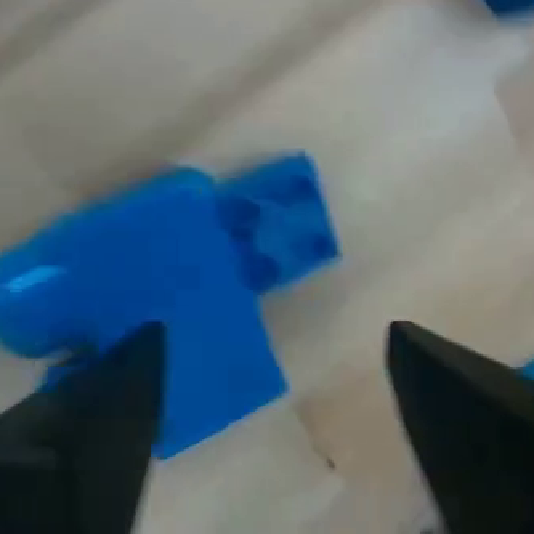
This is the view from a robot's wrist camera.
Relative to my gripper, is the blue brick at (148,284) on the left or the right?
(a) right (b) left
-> b
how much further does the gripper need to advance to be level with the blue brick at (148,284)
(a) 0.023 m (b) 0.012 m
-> b
